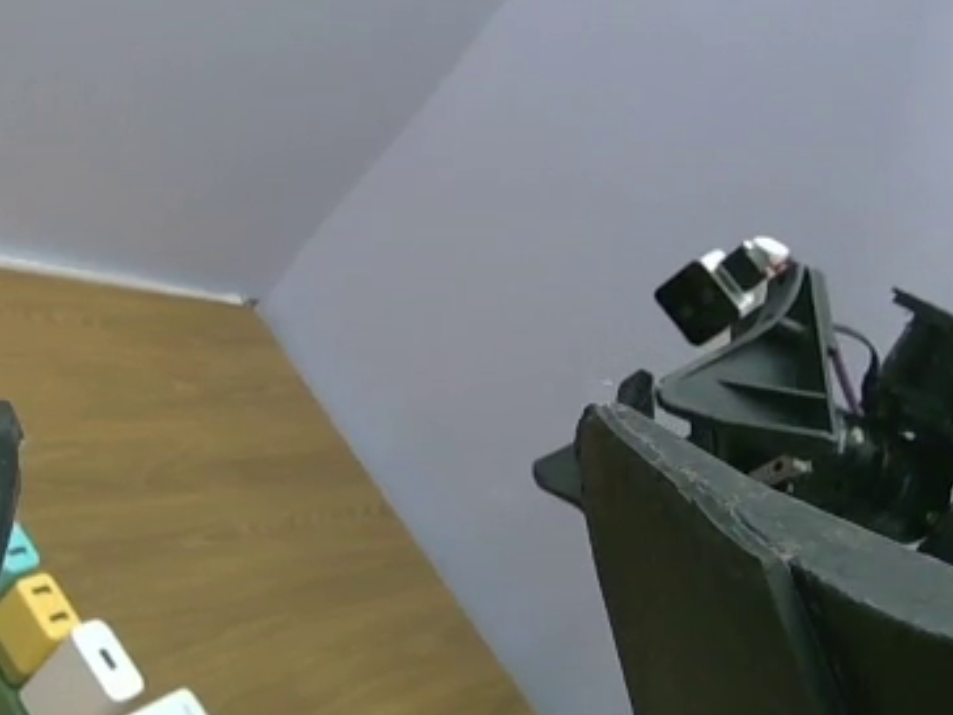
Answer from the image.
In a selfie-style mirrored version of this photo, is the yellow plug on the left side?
no
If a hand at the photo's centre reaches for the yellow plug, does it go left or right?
left
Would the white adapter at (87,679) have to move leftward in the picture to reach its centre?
no
